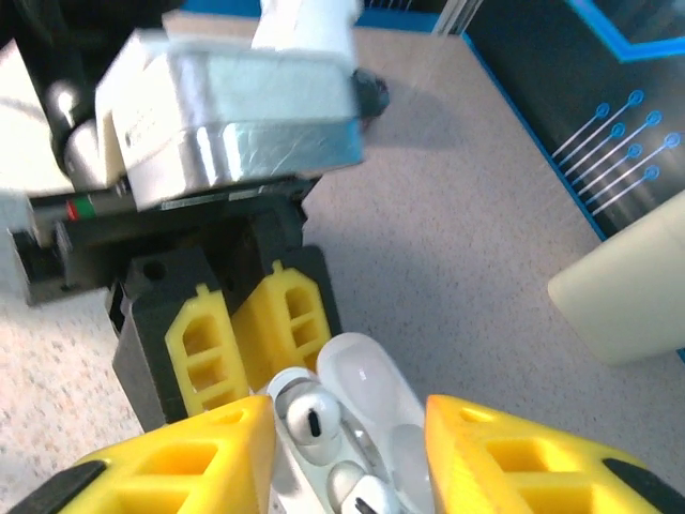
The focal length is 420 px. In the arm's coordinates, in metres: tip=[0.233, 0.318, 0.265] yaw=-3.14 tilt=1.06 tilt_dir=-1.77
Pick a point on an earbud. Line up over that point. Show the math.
Earbud: pixel (313, 417)
Going straight down, the gripper lands at: (321, 435)
Offset right in the picture ≈ -0.002 m
Offset up in the picture ≈ 0.004 m
Picture right, in the arm's axes = (cos(yaw), sin(yaw)) = (cos(-3.14), sin(-3.14)) = (-1.000, -0.002)
Picture up, in the arm's axes = (-sin(yaw), cos(yaw)) = (0.002, -1.000)
Move = offset right × picture right + offset up × picture up = -0.002 × (-1.000, -0.002) + 0.004 × (0.002, -1.000) = (0.002, -0.004) m
Target = tip + move = (0.233, 0.318) + (0.002, -0.004) = (0.235, 0.314) m
Distance to move = √(0.002² + (-0.004)²) = 0.004 m
Lined up before the move (within 0.02 m)? 0.004 < 0.02, so yes
